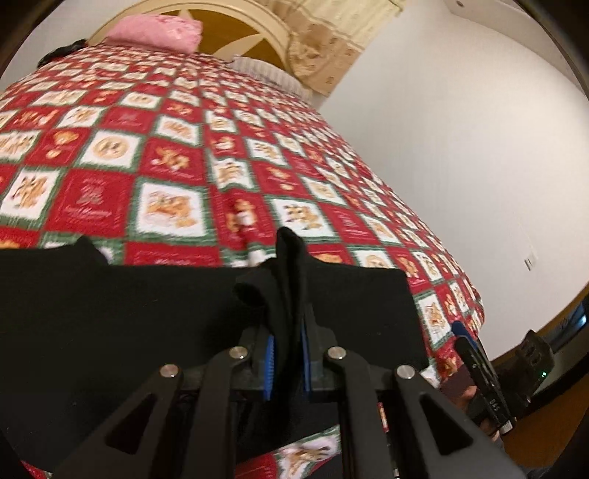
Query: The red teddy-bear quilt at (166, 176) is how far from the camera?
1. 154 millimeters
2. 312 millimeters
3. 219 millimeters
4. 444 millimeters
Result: 3.
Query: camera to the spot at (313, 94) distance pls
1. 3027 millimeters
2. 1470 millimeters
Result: 2.
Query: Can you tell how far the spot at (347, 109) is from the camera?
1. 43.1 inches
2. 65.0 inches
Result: 2.
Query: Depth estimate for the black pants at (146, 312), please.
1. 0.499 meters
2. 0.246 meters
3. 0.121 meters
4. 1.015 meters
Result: 3.
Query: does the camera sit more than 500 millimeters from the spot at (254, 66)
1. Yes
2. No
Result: 1.
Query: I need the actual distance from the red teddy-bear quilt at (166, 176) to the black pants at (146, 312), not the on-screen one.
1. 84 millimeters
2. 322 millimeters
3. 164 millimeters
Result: 3.
